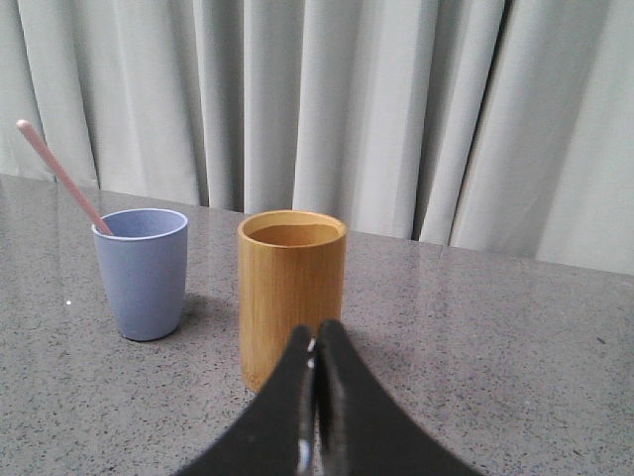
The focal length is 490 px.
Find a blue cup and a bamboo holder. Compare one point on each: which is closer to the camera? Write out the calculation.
Blue cup: pixel (142, 260), depth ≈ 39.8 cm
Bamboo holder: pixel (291, 252), depth ≈ 33.0 cm
Compare the depths: 33.0 < 39.8
Closer to the camera: bamboo holder
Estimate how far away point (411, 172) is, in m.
0.681
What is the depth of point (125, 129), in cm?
82.2
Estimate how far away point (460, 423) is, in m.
0.363
